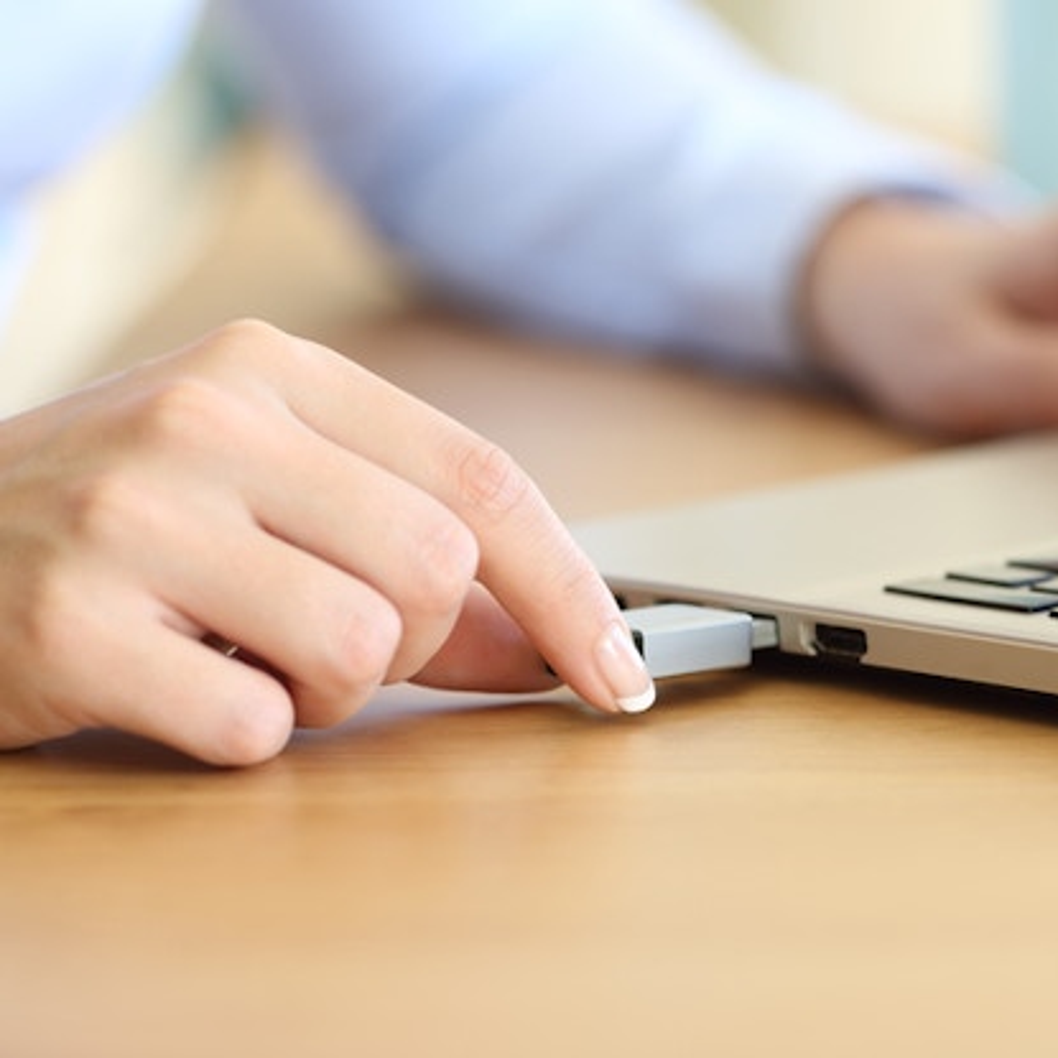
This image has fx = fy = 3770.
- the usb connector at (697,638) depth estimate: 60.5 cm.
